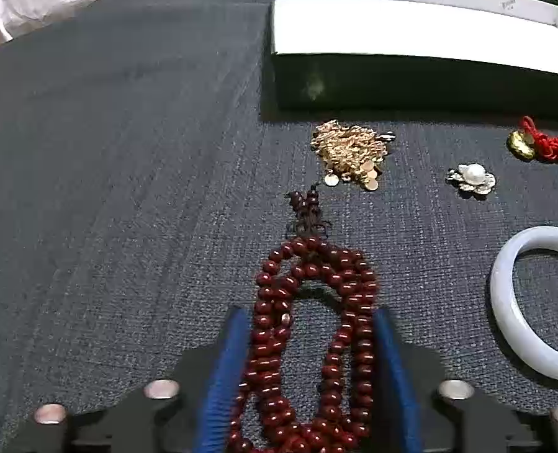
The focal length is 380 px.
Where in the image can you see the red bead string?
(308, 363)

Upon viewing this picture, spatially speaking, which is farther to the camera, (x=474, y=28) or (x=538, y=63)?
(x=474, y=28)

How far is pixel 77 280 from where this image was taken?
0.143 m

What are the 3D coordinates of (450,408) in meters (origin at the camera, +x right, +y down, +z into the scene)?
(0.035, 0.039, 0.068)

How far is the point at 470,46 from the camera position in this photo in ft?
0.850

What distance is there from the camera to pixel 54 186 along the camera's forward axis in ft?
0.589

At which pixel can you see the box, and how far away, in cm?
(467, 90), 18.6 cm

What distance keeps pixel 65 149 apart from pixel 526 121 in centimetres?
26.7

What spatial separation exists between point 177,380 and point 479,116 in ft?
0.689

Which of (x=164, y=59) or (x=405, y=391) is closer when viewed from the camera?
(x=405, y=391)

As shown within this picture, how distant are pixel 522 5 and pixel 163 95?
1.265 feet

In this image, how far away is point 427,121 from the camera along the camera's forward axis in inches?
7.72

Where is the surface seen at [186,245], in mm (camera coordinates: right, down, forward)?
(-37, 8, 152)

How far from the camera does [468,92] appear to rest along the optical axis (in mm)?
187

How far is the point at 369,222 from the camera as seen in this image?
0.506ft

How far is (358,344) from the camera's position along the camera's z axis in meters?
0.118

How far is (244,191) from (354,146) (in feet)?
0.188

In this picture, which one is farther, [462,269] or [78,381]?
[462,269]

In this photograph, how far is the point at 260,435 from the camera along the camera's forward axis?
0.348 ft
